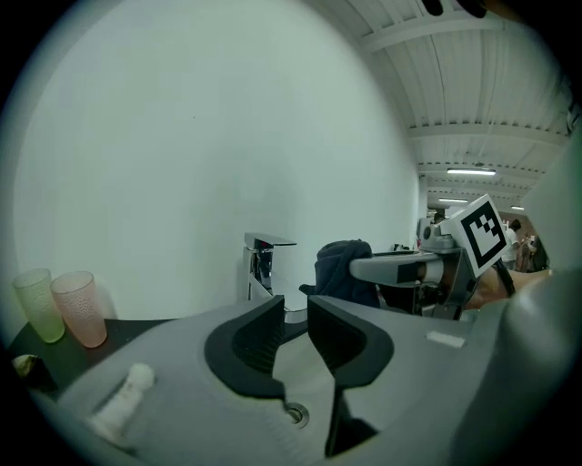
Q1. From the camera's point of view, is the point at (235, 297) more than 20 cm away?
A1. Yep.

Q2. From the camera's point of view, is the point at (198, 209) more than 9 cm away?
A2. Yep.

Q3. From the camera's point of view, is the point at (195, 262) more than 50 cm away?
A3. Nope.

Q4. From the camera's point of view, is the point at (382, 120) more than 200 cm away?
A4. Nope.

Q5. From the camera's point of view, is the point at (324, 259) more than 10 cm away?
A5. Yep.

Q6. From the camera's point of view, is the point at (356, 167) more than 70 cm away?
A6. Nope.

